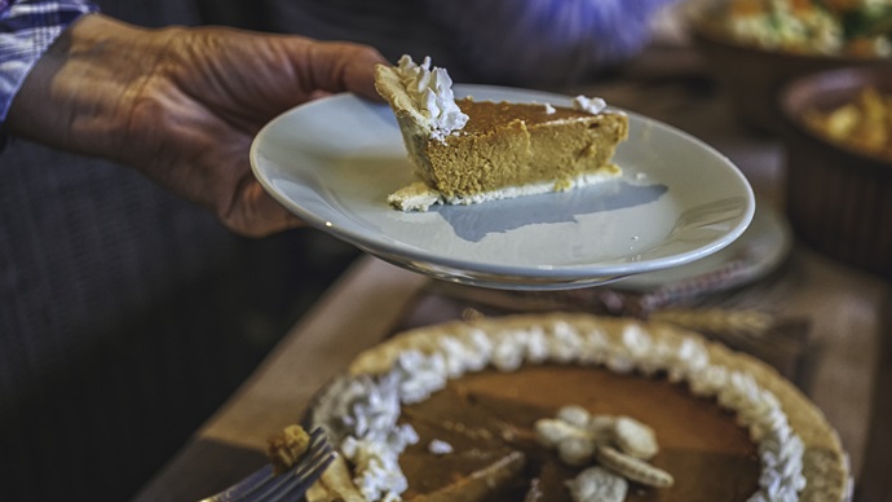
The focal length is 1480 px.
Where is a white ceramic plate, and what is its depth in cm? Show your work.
Location: (503, 233)
Opposite edges: (255, 171), (743, 225)
Apparent span = sqrt((743 - 255)^2 + (225 - 171)^2) = 491 px
Actual span ≈ 22.1 cm
Depth = focal length * actual span / apparent span = 1480 * 22.1 / 491 = 66.6 cm
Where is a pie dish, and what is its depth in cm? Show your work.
Location: (520, 484)
Opposite edges: (307, 422), (846, 461)
Apparent span = sqrt((846 - 307)^2 + (461 - 422)^2) = 540 px
Actual span ≈ 26.0 cm
Depth = focal length * actual span / apparent span = 1480 * 26.0 / 540 = 71.3 cm
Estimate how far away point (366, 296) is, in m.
0.910
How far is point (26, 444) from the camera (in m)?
0.935
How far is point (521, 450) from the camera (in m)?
0.712
